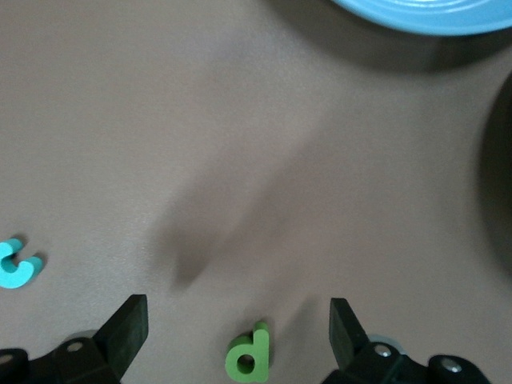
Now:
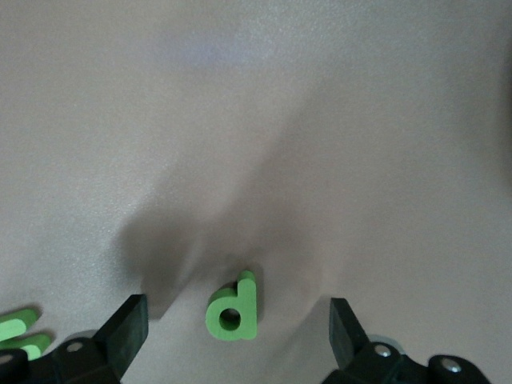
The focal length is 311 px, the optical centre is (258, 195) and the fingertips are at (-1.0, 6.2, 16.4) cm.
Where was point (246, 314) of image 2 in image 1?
[260, 360]
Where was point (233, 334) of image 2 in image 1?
[247, 376]
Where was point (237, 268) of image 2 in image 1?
[253, 319]
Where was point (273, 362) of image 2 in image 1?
out of view
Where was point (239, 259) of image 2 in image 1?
[255, 311]
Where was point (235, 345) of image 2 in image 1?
out of view
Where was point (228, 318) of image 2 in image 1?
[244, 363]
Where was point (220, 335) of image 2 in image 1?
[236, 377]
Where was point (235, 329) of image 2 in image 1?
[250, 372]
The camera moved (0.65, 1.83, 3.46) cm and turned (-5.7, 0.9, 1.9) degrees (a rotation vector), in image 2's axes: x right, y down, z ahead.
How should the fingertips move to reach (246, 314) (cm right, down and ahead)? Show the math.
In image 1: (260, 360)
Lens distortion: small
Without the rotation = (260, 360) rotated by (5.7, -0.9, -1.9) degrees = (260, 322)
Shift in x = 260 − 246 = 14 px
Pixels from centre = 260 − 258 = 2 px
Depth = (focal length × move right − pixels from centre × move ahead) ÷ shift = (311 × 0.65 − 2 × 3.46) ÷ 14 = (202.15 − 6.92) ÷ 14 = 195.23 ÷ 14 = 13.9 cm
Right of the camera = (x − centre x) × depth ÷ focal length = (246 − 258) × 13.9 ÷ 311 = -0.5 cm
Down from the camera = (y − centre y) × depth ÷ focal length = (314 − 195) × 13.9 ÷ 311 = 5.3 cm
Offset = (right, down, depth) − fingertips = (-0.5, 5.3, 13.9) − (-1.0, 6.2, 16.4) = (0.5, -0.9, -2.5) cm
If I closed now, would that point be between the fingertips? maybe
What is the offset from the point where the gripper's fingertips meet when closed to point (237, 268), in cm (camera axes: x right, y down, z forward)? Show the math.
In image 1: (253, 319)
Lens distortion: small
Without the rotation = (253, 319) rotated by (5.7, -0.9, -1.9) degrees = (252, 285)
Shift in y = 285 − 268 = 17 px
Pixels from centre = 285 − 195 = 90 px
Depth = (focal length × move down − pixels from centre × move ahead) ÷ shift = (311 × 1.83 − 90 × 3.46) ÷ 17 = (569.13 − 311.4) ÷ 17 = 257.73 ÷ 17 = 15.2 cm
Right of the camera = (x − centre x) × depth ÷ focal length = (237 − 258) × 15.2 ÷ 311 = -1.0 cm
Down from the camera = (y − centre y) × depth ÷ focal length = (268 − 195) × 15.2 ÷ 311 = 3.6 cm
Offset = (right, down, depth) − fingertips = (-1.0, 3.6, 15.2) − (-1.0, 6.2, 16.4) = (0.0, -2.6, -1.2) cm
If I closed now, would that point be between the fingertips? no
